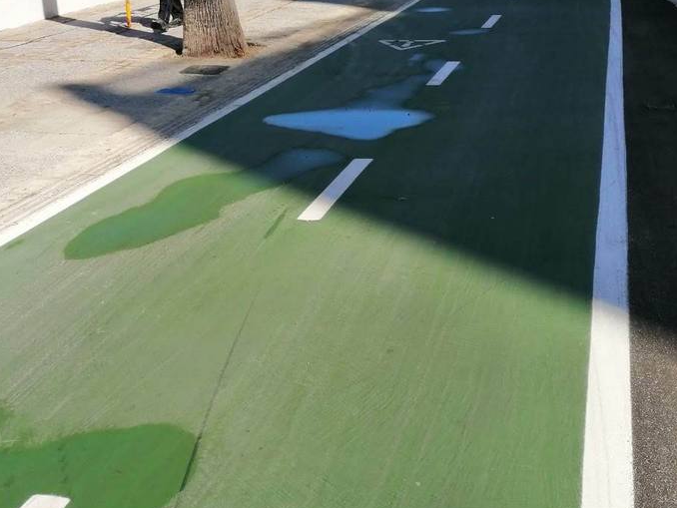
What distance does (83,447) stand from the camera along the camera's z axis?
3751mm

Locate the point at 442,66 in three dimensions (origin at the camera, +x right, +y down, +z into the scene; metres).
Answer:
(1.21, -2.20, 11.64)

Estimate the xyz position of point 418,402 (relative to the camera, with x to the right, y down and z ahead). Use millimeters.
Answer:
(322, 599, 4035)

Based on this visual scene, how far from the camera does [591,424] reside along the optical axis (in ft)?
12.7

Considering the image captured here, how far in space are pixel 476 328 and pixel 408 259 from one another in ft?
3.20

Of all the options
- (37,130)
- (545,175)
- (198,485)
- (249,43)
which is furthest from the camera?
(249,43)

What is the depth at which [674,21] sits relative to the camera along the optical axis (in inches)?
562

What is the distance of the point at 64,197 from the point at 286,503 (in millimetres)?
4156

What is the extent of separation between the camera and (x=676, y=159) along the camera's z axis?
745cm

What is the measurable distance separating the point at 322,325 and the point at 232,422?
3.20 feet

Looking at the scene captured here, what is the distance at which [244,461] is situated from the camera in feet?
12.0

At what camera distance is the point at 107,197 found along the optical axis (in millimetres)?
6932

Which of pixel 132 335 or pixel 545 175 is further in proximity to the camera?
pixel 545 175

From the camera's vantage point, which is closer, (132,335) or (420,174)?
(132,335)

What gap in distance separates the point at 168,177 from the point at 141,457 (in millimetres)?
4016

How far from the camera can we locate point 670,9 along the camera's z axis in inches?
611

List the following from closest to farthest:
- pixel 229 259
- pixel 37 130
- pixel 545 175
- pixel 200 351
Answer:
1. pixel 200 351
2. pixel 229 259
3. pixel 545 175
4. pixel 37 130

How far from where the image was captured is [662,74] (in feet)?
34.8

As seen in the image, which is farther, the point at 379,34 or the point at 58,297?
the point at 379,34

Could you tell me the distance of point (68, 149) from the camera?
27.0 ft

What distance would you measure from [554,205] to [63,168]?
3761 millimetres

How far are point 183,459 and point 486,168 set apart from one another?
14.1ft

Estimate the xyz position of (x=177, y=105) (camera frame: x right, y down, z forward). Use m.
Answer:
(-1.64, -1.51, 9.96)
